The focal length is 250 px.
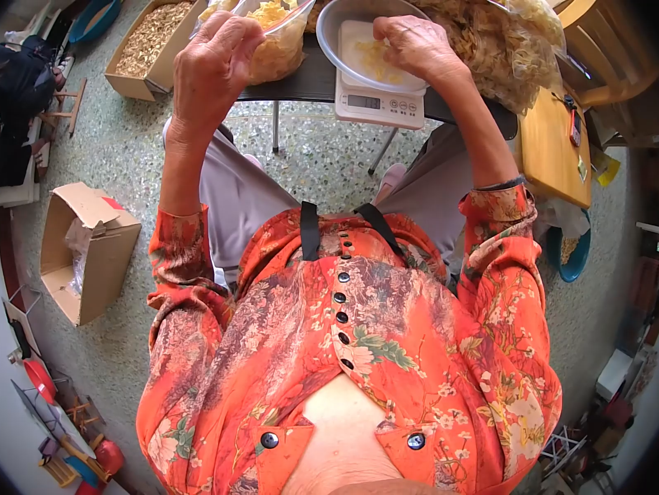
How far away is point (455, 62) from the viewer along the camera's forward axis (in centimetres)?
18.9

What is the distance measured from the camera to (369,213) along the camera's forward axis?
48.3cm

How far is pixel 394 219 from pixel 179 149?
37.2 cm

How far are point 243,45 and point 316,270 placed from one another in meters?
0.256

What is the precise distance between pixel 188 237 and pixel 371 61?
1.108 feet

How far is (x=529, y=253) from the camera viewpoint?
0.213 meters

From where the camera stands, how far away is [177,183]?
218 mm

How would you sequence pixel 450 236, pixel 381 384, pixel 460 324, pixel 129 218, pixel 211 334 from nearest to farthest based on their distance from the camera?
1. pixel 381 384
2. pixel 460 324
3. pixel 211 334
4. pixel 450 236
5. pixel 129 218

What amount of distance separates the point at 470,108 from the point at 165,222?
358mm

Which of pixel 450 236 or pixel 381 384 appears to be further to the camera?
pixel 450 236

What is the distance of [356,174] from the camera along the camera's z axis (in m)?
0.859

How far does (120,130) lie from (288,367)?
1209 mm

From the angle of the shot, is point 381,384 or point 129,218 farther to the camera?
point 129,218

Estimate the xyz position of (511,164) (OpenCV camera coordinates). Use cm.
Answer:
(21.1, -9.4, 22.6)

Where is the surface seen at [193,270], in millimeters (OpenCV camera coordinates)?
(-178, 31, 298)

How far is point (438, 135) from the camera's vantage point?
46.4 cm

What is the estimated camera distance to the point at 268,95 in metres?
0.330

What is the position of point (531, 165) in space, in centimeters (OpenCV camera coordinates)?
(50.9, -19.9, 46.0)

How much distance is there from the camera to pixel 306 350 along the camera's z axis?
20.7cm

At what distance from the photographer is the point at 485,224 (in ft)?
0.932

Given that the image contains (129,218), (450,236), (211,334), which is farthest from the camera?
(129,218)

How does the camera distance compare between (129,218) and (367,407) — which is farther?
(129,218)

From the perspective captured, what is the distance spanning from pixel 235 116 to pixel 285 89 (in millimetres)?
574
